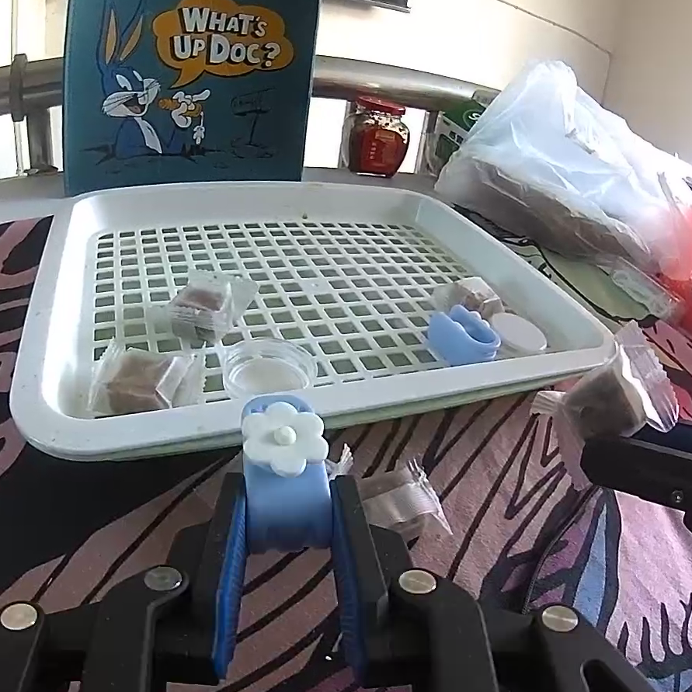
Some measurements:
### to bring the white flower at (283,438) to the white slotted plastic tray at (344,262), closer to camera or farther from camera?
farther

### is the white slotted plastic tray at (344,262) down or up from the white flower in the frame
up

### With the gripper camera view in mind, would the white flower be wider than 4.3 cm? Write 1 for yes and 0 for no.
0

